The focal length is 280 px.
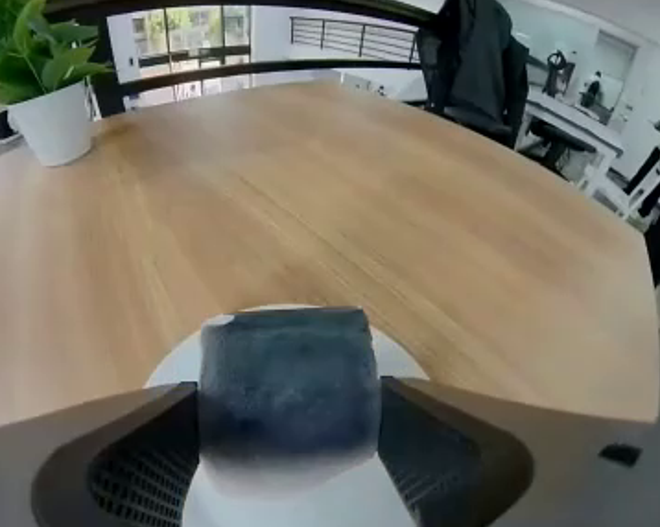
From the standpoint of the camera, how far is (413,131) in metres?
0.46

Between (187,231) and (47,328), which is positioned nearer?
(47,328)

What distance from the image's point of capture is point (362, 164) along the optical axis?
33.4cm

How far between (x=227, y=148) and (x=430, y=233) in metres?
0.26

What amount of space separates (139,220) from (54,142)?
0.20 m

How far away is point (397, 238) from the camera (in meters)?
0.24

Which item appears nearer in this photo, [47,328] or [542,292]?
[47,328]

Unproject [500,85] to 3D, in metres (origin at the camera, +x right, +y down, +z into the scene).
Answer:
(0.773, -0.763, 1.025)

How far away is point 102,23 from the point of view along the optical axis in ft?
1.09

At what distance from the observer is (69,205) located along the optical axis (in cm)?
20.9

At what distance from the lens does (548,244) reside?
28.5 centimetres

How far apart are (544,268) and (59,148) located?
572 mm

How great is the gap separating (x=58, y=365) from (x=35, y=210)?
204mm

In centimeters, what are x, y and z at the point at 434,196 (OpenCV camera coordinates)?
(12.0, -7.6, 31.0)

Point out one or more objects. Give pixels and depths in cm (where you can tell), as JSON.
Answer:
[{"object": "dark grey block", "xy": [290, 376]}, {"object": "wooden table", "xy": [253, 205], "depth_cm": 24.6}]

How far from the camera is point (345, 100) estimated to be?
1.810 ft

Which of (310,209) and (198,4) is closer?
(310,209)

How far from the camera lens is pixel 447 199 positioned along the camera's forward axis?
309mm
